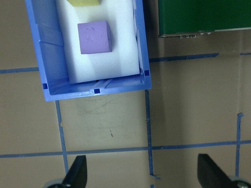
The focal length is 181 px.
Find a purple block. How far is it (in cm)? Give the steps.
Position in the image: (94, 37)
Endpoints: (92, 22), (96, 53)
Size in the image = √((96 - 92)² + (53 - 22)²) = 31 px
Real size ≈ 6.2 cm
Distance from the camera = focal length × real size / size in the image = 181 × 6.2 / 31 = 36.2 cm
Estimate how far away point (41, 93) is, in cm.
49.4
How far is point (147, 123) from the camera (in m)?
0.499
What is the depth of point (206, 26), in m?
0.378
